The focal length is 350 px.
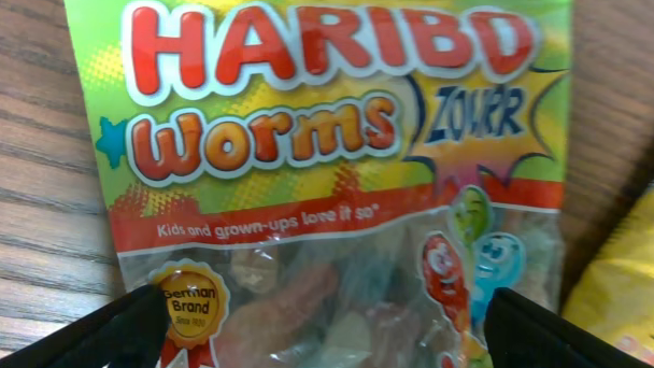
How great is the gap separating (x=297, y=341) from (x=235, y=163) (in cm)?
5.1

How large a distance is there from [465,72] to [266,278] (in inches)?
3.12

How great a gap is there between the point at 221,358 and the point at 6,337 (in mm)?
62

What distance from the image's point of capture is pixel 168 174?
0.086m

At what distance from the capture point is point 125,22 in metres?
0.083

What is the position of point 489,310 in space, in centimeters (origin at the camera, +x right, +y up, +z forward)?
(4.4, -3.4, 9.5)

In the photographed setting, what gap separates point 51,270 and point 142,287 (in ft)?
0.103

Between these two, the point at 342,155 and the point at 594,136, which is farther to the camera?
the point at 594,136

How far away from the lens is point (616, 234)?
13.0 centimetres

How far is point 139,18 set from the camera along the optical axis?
0.273ft

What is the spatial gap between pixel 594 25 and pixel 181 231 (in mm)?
155

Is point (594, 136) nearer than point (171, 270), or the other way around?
point (171, 270)

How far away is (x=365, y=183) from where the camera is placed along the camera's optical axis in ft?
0.307

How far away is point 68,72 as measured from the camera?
0.092m

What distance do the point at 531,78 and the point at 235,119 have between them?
3.46 inches

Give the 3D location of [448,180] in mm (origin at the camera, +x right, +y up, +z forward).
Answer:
(35, 1, 101)

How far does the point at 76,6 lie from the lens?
81 millimetres

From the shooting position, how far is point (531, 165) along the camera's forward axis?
0.359ft

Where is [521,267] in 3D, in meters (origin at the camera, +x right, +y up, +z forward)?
(0.062, -0.027, 0.113)

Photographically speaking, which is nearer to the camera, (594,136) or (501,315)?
(501,315)

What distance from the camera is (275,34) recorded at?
88 mm
